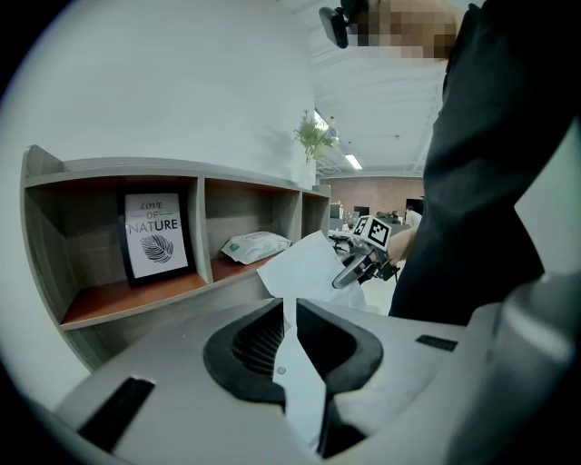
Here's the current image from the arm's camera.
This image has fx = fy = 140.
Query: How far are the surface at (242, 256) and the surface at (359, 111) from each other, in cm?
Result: They're about 288.4cm apart.
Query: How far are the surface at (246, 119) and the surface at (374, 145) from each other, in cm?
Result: They're about 373.6cm apart.
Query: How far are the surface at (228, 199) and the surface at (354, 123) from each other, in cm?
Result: They're about 304.0cm apart.
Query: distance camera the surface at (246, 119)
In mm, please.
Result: It's 374mm away.
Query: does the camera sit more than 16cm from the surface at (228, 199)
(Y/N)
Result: Y
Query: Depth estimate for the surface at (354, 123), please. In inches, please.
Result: 84.2in.
